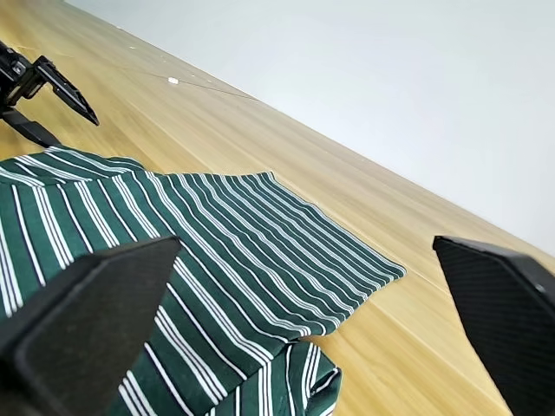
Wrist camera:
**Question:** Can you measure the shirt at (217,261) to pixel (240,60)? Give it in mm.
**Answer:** Approx. 809 mm.

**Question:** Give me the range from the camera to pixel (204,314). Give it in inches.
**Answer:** Approx. 7.9 in.

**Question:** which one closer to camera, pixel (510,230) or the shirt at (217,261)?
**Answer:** The shirt at (217,261).

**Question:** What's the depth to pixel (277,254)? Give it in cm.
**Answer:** Approx. 28.8 cm.

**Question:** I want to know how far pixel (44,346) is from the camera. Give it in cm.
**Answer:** Approx. 4.2 cm.

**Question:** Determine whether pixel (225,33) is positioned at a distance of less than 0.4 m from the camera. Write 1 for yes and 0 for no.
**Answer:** 0

